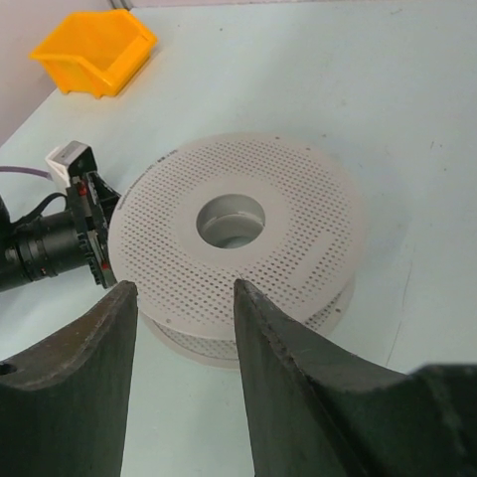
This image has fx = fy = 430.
| TCP approach offset of the white perforated disc @ (254, 184) | 19.0 centimetres. |
| the white perforated disc @ (254, 184) left or right of hand | Right. |
